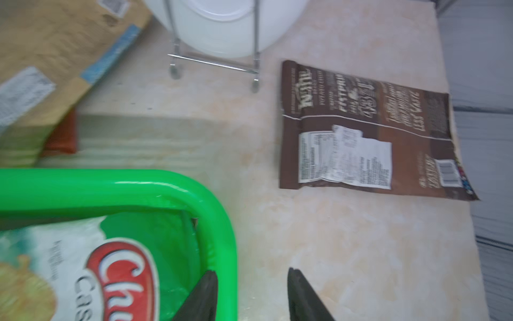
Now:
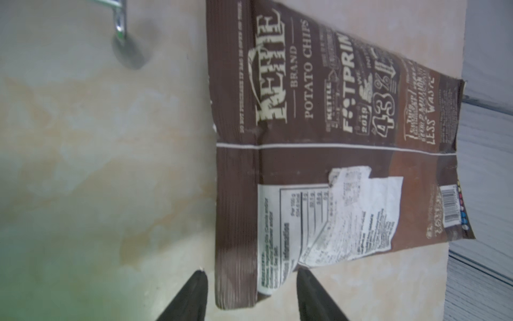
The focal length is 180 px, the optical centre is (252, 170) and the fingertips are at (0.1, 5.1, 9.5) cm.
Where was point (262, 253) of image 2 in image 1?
[301, 162]
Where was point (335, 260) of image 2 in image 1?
[343, 178]
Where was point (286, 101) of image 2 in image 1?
[312, 99]
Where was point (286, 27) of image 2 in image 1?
[312, 73]
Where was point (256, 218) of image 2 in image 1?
[298, 146]
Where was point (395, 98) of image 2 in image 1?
[375, 99]
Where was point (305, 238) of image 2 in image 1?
[322, 155]
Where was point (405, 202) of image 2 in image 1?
[395, 158]
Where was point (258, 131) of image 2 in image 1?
[300, 113]
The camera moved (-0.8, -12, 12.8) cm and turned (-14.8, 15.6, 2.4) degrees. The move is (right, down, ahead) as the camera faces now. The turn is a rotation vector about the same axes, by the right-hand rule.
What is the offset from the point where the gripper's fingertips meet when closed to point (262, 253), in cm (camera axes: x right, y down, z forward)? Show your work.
Match in image 1: (301, 162)
Lens distortion: small
Corrected for the turn = (301, 162) rotated by (14.8, -15.6, -2.4) degrees = (250, 114)
Parallax in y = 114 - 253 = -139 px
Pixels from centre = 114 - 170 = -56 px
Depth = (focal length · move down - pixels from centre · move ahead) / parallax = (180 · (-12) - (-56) · 12.8) / (-139) = (-2160 - (-716.8)) / (-139) = -1443.2 / (-139) = 10.4 cm
Right of the camera ≈ 0.6 cm
Down from the camera ≈ 4.4 cm
From the fingertips = (right, down, depth) - fingertips = (0.6, 4.4, 10.4) - (0.1, 5.1, 9.5) = (0.5, -0.7, 0.9) cm
Between the fingers? maybe
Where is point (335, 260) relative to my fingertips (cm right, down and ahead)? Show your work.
Match in image 1: (343, 178)
Lens distortion: small
Corrected for the turn = (343, 178) rotated by (14.8, -15.6, -2.4) degrees = (288, 129)
Parallax in y = 129 - 260 = -131 px
Pixels from centre = 129 - 170 = -41 px
Depth = (focal length · move down - pixels from centre · move ahead) / parallax = (180 · (-12) - (-41) · 12.8) / (-131) = (-2160 - (-524.8)) / (-131) = -1635.2 / (-131) = 12.5 cm
Right of the camera ≈ 5.8 cm
Down from the camera ≈ 5.8 cm
From the fingertips = (right, down, depth) - fingertips = (5.8, 5.8, 12.5) - (0.1, 5.1, 9.5) = (5.7, 0.7, 3.0) cm
Between the fingers? no
